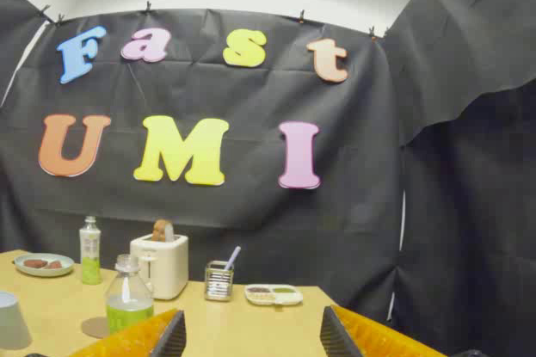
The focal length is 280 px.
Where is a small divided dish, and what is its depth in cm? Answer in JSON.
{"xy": [274, 294], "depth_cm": 72.7}
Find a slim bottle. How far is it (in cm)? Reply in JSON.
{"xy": [91, 250], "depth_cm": 66.9}
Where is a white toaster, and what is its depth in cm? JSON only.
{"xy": [161, 265], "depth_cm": 66.0}
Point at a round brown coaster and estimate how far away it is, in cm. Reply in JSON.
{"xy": [93, 328], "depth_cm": 40.4}
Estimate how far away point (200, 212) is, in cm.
97.5
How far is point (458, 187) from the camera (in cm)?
65.7
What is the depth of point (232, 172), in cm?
99.6
